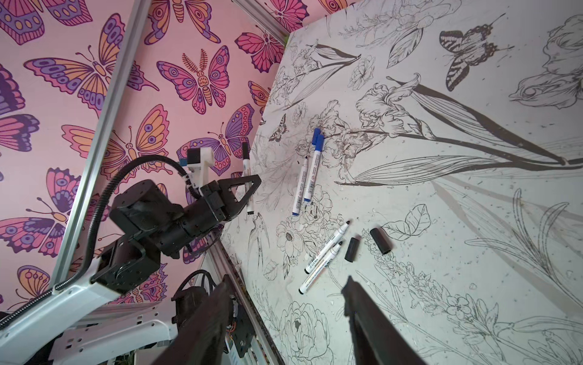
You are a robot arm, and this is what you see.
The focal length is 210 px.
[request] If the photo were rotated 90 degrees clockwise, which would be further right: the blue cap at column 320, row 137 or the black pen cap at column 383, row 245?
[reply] the blue cap
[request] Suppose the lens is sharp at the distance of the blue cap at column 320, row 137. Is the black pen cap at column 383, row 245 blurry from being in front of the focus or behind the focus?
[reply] in front of the focus
